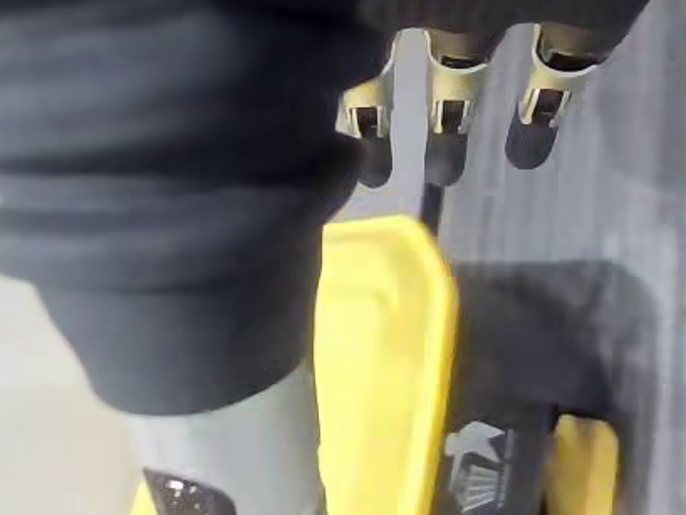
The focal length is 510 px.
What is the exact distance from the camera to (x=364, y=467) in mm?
316

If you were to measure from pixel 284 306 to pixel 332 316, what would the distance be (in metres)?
0.321

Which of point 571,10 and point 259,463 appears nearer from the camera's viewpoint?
point 259,463

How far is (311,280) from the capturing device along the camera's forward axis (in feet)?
0.220

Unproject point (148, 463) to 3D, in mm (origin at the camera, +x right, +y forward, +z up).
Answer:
(-24, 65, -26)

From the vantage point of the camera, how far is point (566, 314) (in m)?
0.680

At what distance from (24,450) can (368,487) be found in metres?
0.335

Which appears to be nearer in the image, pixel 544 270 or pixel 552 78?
pixel 552 78

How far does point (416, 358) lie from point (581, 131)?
58.4 centimetres

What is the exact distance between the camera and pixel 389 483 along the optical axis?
0.995 ft

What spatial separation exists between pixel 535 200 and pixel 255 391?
0.781m

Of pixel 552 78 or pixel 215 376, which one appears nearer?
pixel 215 376

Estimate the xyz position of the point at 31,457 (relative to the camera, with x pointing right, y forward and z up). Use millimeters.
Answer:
(-274, 468, -177)

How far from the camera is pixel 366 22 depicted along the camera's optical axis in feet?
0.200

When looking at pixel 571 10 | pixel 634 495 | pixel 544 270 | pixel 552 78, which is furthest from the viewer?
pixel 544 270

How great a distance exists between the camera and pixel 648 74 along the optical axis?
689 millimetres

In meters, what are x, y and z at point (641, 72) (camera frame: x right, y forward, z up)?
(0.426, 0.696, 0.263)

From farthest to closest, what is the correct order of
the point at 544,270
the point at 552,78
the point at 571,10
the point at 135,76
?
the point at 544,270 → the point at 552,78 → the point at 571,10 → the point at 135,76

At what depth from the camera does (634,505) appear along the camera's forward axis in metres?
0.547

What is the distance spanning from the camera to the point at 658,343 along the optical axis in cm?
58.3

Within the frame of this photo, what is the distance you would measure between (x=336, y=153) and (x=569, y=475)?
615 mm

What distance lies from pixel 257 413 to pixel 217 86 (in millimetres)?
37

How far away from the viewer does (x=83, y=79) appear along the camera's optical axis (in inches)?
1.85
